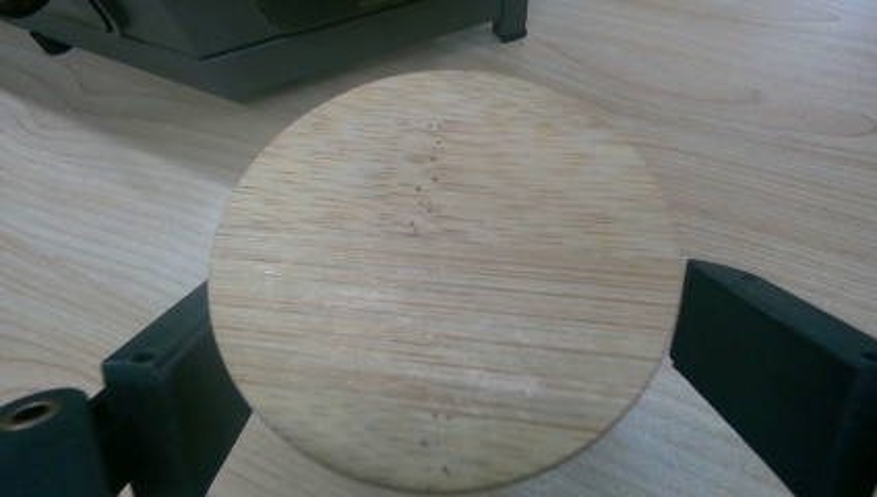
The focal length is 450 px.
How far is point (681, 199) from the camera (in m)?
0.16
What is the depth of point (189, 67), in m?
0.17
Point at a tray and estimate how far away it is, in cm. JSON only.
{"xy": [238, 52], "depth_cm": 16.7}
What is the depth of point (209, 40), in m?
0.16
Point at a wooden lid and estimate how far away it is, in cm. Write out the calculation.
Pixel: (445, 280)
Edges: (217, 238), (671, 323)
Size in pixels = √((671 − 217)² + (323 − 238)²) = 462 px
Real size ≈ 5.8 cm
Distance from the camera = focal length × real size / size in pixels = 450 × 5.8 / 462 = 5.6 cm
